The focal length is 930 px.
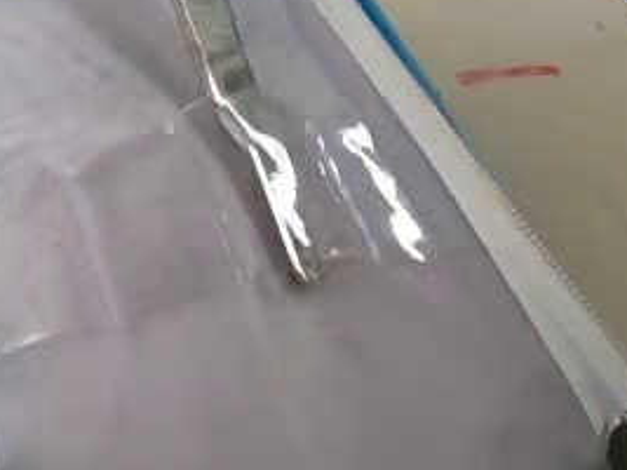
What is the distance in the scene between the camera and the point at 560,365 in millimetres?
107

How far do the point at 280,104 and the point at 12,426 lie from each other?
5.9 centimetres

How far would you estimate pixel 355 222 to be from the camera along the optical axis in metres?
0.12

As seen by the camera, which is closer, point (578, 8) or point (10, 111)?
point (10, 111)

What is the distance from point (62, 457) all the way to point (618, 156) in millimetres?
99

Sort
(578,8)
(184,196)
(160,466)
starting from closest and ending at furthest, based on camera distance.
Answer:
(160,466) → (184,196) → (578,8)

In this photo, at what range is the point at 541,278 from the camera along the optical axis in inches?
4.53

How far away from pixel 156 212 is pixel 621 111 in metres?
0.09

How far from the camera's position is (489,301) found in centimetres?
11.2

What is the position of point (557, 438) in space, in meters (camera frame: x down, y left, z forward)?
(0.022, -0.026, 0.101)

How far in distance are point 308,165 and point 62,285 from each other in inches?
1.43

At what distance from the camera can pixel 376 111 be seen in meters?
0.13

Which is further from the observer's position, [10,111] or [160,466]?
[10,111]

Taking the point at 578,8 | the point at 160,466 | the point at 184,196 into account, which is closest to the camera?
the point at 160,466

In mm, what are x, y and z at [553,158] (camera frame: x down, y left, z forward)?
(-11, -36, 148)

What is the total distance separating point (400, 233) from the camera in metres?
0.12

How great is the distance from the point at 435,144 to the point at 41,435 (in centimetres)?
6.4

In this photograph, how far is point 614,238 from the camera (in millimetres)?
135

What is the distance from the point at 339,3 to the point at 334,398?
71 millimetres

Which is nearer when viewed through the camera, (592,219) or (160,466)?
(160,466)

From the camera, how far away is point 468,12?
183 mm

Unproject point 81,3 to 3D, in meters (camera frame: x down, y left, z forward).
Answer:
(-0.036, 0.036, 0.146)

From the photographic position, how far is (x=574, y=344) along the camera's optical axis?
10.9 cm
